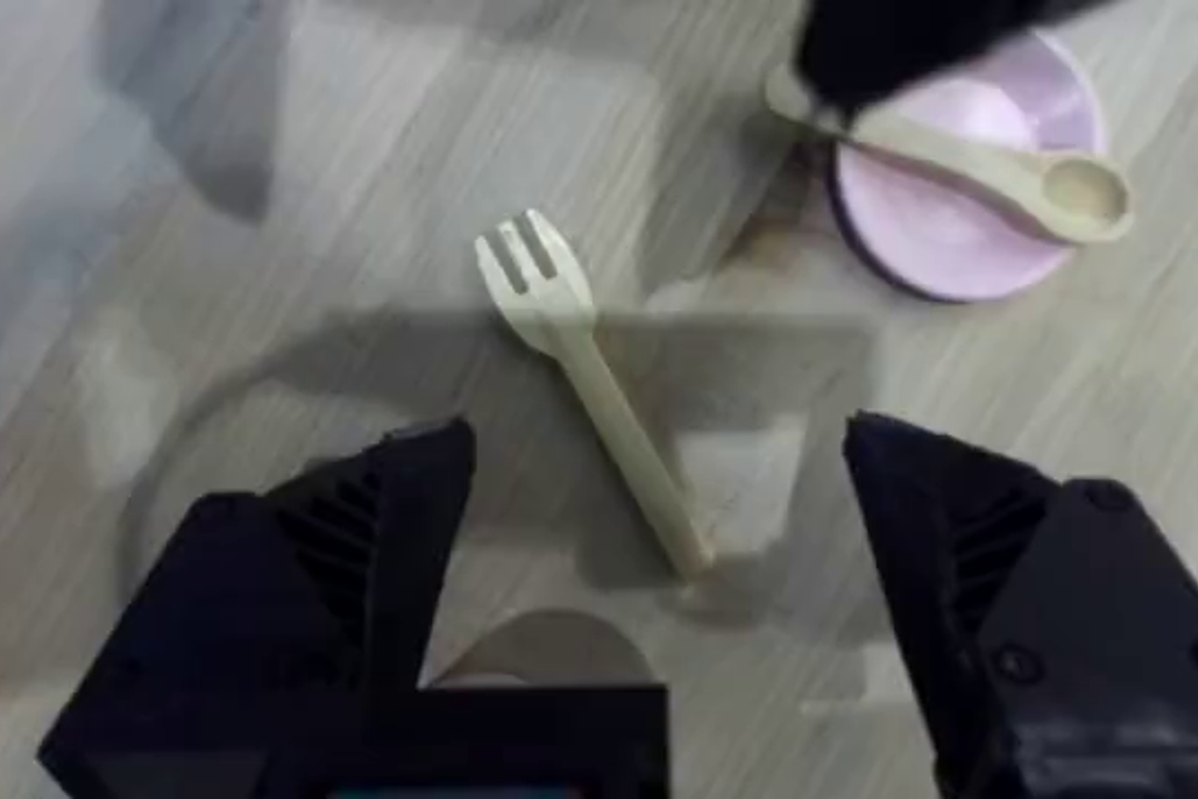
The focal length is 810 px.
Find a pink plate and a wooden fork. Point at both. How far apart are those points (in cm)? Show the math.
Pink plate: at (1017, 100), depth ≈ 22.9 cm
Wooden fork: at (540, 289), depth ≈ 22.2 cm
Offset in the image plane ≈ 14.4 cm
Depth offset = 22.9 - 22.2 = 0.7 cm
Distance = √(offset in the image plane² + depth offset²) = √(14.4² + 0.7²) = 14.4 cm
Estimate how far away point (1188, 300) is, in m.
0.248
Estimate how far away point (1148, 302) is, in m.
0.246
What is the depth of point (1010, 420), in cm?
24.5
